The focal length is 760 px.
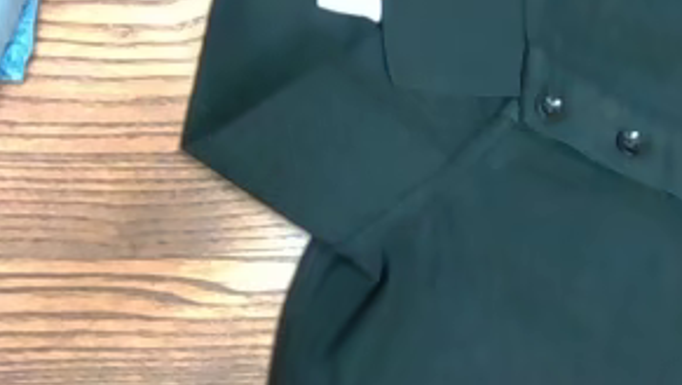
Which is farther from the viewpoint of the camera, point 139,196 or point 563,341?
point 139,196

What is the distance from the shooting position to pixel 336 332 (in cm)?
29.1

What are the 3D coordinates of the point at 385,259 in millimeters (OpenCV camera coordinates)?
(18, 25, 289)

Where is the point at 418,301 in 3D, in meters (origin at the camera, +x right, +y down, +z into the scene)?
(0.030, 0.041, 0.284)

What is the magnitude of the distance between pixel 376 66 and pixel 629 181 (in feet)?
0.347

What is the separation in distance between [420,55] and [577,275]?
0.331 feet

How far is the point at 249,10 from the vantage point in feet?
0.968

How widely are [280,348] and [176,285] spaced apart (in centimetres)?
4.6

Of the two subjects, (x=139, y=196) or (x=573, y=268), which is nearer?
(x=573, y=268)

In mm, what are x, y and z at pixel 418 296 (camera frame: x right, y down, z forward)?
(30, 39, 284)

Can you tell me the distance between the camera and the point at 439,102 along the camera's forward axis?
0.283 metres

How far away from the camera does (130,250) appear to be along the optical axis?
29.8cm

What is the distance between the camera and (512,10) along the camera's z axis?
284 millimetres

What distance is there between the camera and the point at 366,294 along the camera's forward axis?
0.954 ft

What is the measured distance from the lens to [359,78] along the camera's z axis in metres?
0.291

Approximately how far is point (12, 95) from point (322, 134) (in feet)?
0.373

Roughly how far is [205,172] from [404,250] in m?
0.081

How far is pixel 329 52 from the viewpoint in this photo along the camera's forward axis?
0.297 m

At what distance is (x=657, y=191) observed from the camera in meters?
0.278

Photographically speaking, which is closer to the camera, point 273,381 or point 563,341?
point 563,341

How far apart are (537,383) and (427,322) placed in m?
0.046
